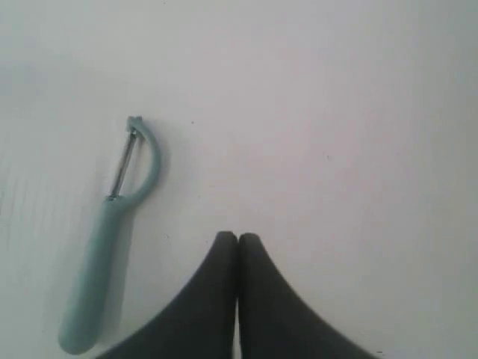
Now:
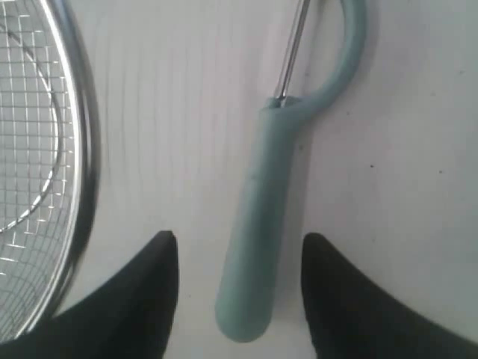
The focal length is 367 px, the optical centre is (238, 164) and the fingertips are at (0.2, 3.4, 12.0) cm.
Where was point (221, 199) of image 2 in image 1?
[71, 255]
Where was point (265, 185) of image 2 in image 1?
[100, 245]
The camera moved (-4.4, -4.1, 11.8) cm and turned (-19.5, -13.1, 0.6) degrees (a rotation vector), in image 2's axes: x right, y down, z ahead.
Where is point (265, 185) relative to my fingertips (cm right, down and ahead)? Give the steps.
Match in image 1: (100, 245)
Lens distortion: small
Without the rotation = (100, 245) rotated by (19.5, 13.1, -0.6) degrees = (192, 118)
Disparity in x = 192 − 265 = -73 px
Pixels from centre = 192 − 238 = -46 px
Depth = (focal length × move right − pixels from centre × move ahead) ÷ disparity = (367 × (-4.4) − (-46) × 11.8) ÷ (-73) = (-1614.8 − (-542.8)) ÷ (-73) = -1072 ÷ (-73) = 14.7 cm
Right of the camera = (x − centre x) × depth ÷ focal length = (265 − 238) × 14.7 ÷ 367 = 1.1 cm
Down from the camera = (y − centre y) × depth ÷ focal length = (185 − 164) × 14.7 ÷ 367 = 0.8 cm
Offset = (right, down, depth) − fingertips = (1.1, 0.8, 14.7) − (0.2, 3.4, 12.0) = (0.9, -2.6, 2.7) cm
Between the fingers? no
